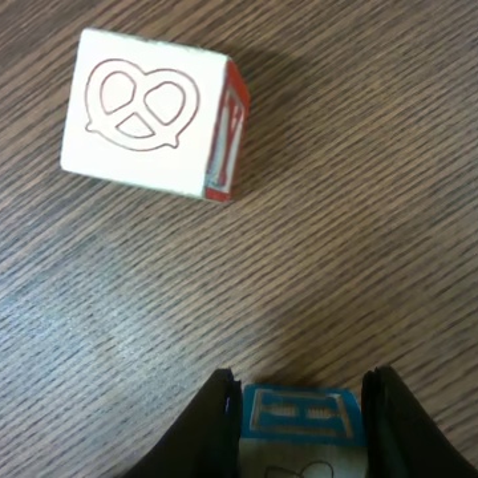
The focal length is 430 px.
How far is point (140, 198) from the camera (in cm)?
11.9
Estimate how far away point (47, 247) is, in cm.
12.0
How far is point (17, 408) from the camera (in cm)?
12.3
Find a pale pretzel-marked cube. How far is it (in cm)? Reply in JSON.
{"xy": [158, 101], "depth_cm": 8.7}
